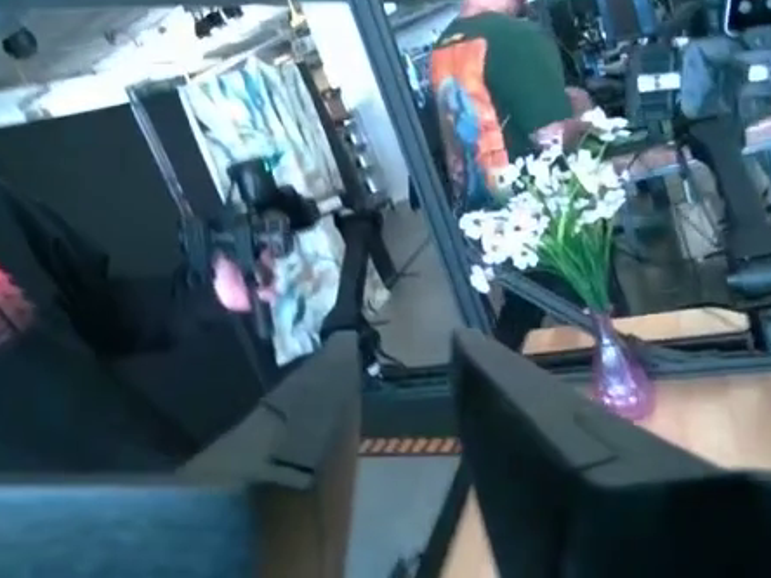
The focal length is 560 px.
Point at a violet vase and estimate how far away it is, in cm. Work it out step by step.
Location: (622, 384)
Opposite edges: (593, 367), (643, 367)
Size in pixels = 643 − 593 = 50 px
Physical size ≈ 6.1 cm
Depth = focal length × physical size / size in pixels = 560 × 6.1 / 50 = 68.3 cm
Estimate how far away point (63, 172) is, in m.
2.309
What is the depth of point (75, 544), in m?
0.035
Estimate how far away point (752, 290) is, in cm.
65.9
